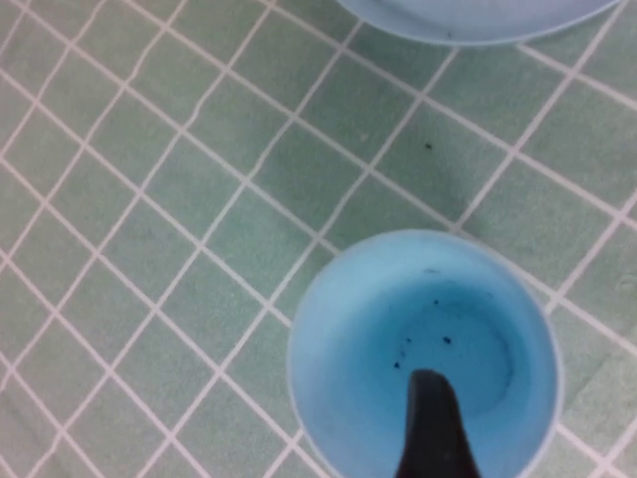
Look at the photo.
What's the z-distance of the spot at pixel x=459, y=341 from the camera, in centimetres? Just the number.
26.2
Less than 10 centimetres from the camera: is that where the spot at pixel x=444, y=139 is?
No.
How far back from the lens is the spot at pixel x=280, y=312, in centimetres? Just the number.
29.4
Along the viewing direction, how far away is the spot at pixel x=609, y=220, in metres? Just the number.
0.253
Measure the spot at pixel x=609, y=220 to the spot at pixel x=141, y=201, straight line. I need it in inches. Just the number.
9.1
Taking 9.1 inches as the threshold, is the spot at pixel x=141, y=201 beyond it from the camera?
Yes.
